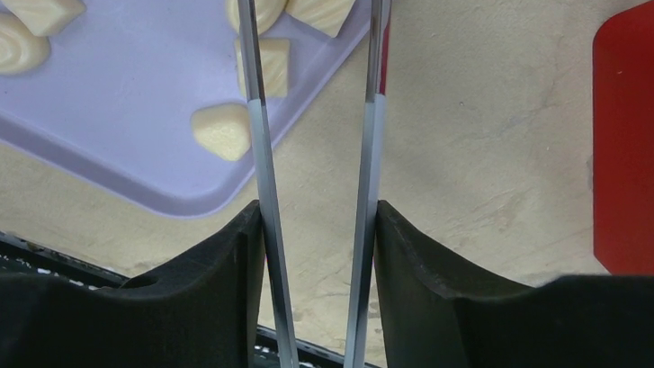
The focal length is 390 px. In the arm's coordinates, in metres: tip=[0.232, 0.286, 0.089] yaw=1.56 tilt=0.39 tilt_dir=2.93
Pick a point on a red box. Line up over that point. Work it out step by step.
Red box: at (646, 40)
Going straight down, the gripper lands at: (309, 124)
Gap right in the image ≈ 0.154 m
Gap up in the image ≈ 0.051 m
Image right, in the arm's axes = (cos(yaw), sin(yaw)) = (cos(1.56), sin(1.56)) = (0.011, 1.000)
Image up, in the arm's axes = (-sin(yaw), cos(yaw)) = (-1.000, 0.011)
Move = gap right * image right + gap up * image up = 0.154 * (0.011, 1.000) + 0.051 * (-1.000, 0.011) = (-0.049, 0.155) m
Target = tip + move = (0.232, 0.286) + (-0.049, 0.155) = (0.183, 0.441) m
Distance to move = sqrt((-0.049)^2 + 0.155^2) = 0.163 m
Lined up before the move (within 0.02 m)? 0.163 >= 0.02, so no
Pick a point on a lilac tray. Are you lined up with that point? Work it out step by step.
Lilac tray: at (95, 112)
Going straight down, the gripper lands at: (309, 124)
Gap right in the image ≈ -0.111 m
Gap up in the image ≈ 0.013 m
Image right, in the arm's axes = (cos(yaw), sin(yaw)) = (cos(1.56), sin(1.56)) = (0.011, 1.000)
Image up, in the arm's axes = (-sin(yaw), cos(yaw)) = (-1.000, 0.011)
Move = gap right * image right + gap up * image up = -0.111 * (0.011, 1.000) + 0.013 * (-1.000, 0.011) = (-0.014, -0.111) m
Target = tip + move = (0.232, 0.286) + (-0.014, -0.111) = (0.218, 0.175) m
Distance to move = sqrt((-0.014)^2 + (-0.111)^2) = 0.112 m
Lined up (within 0.02 m)? 0.112 >= 0.02, so no
